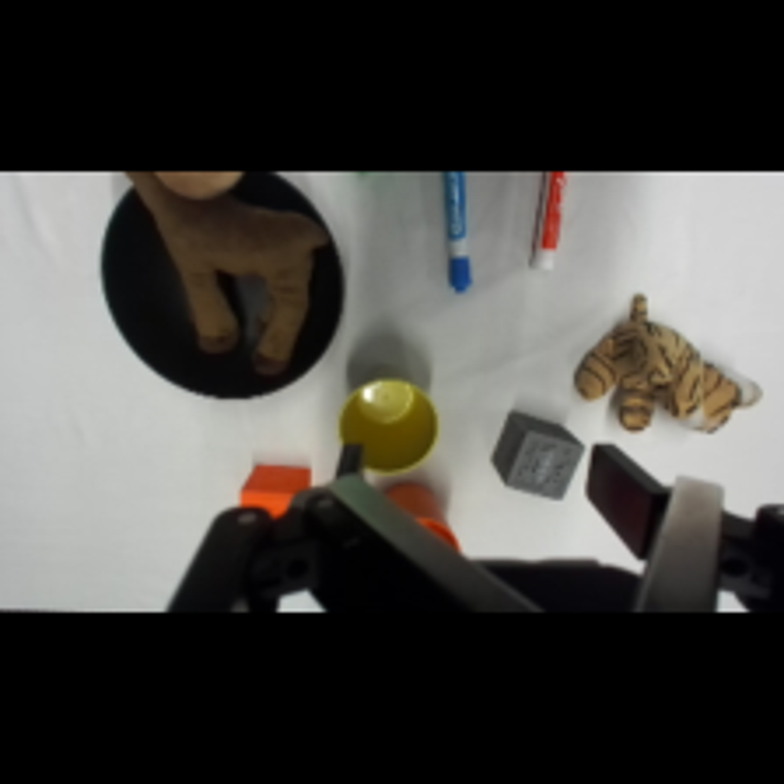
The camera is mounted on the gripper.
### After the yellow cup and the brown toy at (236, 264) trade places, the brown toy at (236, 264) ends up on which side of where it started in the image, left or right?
Right

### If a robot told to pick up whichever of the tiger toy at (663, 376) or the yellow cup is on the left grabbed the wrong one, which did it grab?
The tiger toy

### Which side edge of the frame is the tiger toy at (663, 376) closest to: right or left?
Right

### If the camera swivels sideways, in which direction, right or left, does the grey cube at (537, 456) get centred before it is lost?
Right

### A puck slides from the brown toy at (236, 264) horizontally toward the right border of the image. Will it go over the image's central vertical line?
Yes

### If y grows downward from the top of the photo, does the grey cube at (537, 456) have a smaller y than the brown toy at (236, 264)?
No

